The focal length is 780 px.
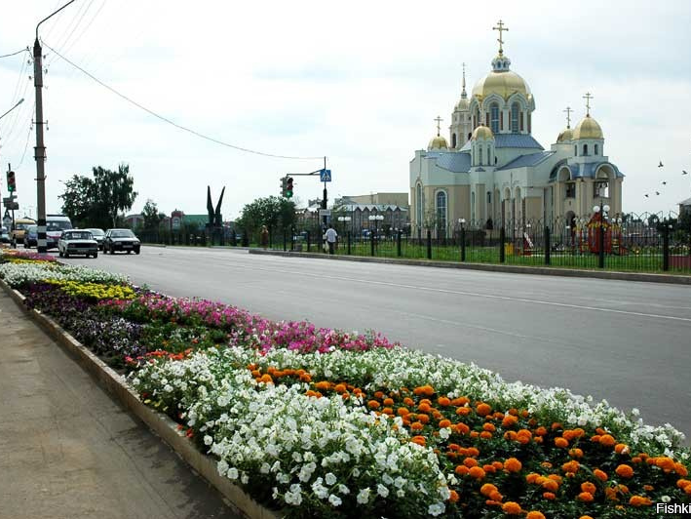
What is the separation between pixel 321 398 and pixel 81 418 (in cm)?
274

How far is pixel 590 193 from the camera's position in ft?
239

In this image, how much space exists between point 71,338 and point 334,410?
21.1 ft

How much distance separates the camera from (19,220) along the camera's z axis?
78258 mm

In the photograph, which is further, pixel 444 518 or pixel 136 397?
pixel 136 397

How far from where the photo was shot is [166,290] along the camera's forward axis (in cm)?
1870

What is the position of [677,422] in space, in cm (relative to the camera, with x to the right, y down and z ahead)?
(247, 121, 587)

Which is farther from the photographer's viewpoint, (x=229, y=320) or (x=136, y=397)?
(x=229, y=320)

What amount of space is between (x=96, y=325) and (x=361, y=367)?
16.2 feet

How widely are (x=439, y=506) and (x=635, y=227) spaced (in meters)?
27.9

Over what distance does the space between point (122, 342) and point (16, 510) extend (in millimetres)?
4272

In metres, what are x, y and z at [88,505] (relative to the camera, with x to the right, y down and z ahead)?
(-1.48, 1.41, 4.47)

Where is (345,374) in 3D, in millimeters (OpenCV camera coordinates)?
(0, 892, 6102)

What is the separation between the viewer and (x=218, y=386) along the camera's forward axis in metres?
5.45

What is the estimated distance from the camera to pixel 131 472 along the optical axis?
5.04 m

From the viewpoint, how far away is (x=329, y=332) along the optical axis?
27.6ft

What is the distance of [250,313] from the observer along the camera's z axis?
1336 cm

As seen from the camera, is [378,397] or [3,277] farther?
[3,277]

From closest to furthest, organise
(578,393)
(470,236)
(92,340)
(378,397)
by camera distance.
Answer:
(378,397) < (578,393) < (92,340) < (470,236)

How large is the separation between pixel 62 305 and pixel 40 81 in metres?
15.9

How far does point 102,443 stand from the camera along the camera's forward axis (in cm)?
573

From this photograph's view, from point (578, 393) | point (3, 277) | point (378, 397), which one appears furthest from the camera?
point (3, 277)

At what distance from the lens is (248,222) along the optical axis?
79.1 meters
